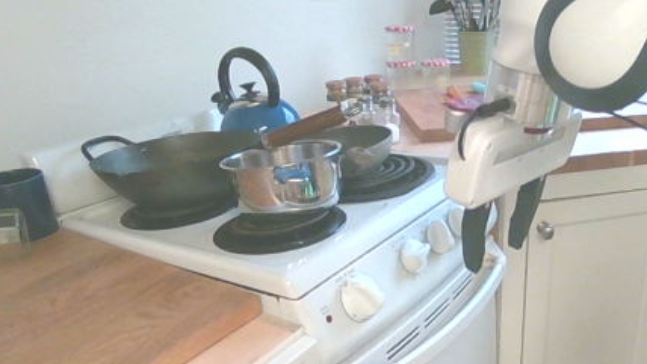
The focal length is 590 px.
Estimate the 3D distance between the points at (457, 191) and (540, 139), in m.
0.123
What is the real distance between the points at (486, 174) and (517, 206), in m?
0.146
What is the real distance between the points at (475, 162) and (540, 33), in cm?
13.1
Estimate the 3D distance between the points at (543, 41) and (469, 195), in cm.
16.0
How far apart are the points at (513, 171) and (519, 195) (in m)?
0.094
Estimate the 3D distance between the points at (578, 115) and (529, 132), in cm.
9.6
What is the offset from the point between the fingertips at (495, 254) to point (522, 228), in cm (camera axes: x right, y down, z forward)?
3.4, -2.9, 1.4
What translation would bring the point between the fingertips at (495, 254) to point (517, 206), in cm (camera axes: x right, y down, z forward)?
2.8, -5.5, 1.0
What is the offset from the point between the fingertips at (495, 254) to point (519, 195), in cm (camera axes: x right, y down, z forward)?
2.8, -6.7, 0.4
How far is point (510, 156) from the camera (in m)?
0.579
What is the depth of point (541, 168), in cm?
64.2
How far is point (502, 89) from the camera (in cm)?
56.2
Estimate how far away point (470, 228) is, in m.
0.620
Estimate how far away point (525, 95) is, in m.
0.553
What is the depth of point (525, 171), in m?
0.615
